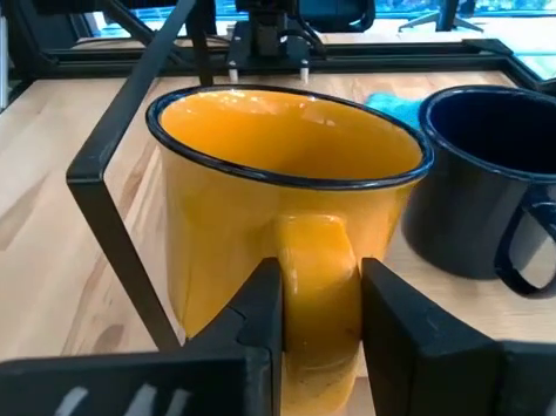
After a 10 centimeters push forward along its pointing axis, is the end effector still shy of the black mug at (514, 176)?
nope

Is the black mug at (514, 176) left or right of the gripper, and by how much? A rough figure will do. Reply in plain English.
Lining my fingers up with the black mug at (514, 176) takes a sideways move of 0.10 meters right.

